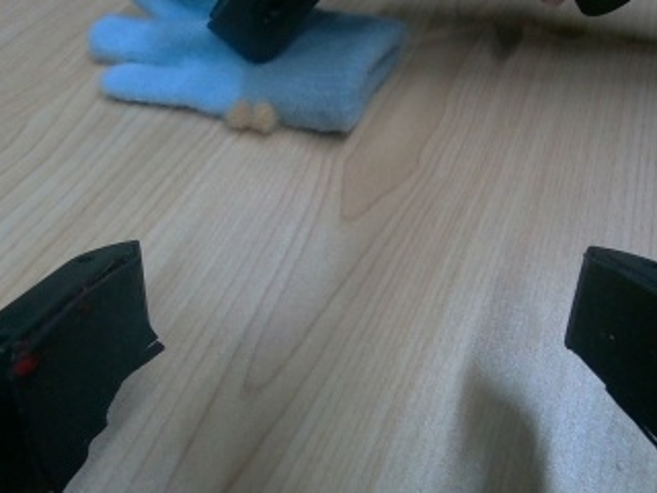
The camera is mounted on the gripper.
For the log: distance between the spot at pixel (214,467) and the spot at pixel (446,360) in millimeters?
61
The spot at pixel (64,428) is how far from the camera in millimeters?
65
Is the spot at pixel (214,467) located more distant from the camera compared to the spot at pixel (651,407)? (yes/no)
yes
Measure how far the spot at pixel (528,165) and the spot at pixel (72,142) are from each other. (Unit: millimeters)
162
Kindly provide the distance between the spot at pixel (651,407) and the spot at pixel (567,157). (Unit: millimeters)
103
